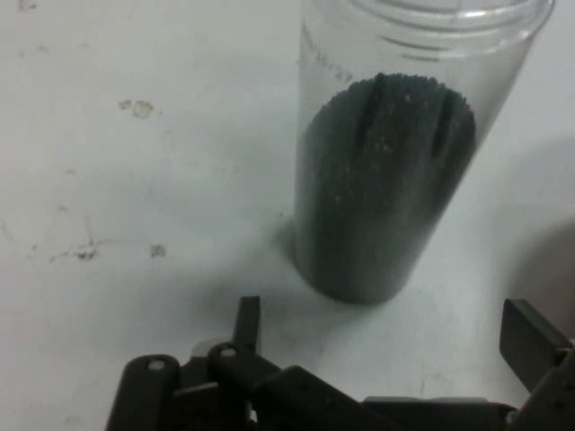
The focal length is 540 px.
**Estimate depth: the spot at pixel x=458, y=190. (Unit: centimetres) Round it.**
roughly 30 cm

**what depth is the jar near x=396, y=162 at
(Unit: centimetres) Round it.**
roughly 17 cm

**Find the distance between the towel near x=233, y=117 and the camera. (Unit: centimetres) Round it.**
towel not visible

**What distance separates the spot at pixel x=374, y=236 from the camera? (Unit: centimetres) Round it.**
roughly 21 cm

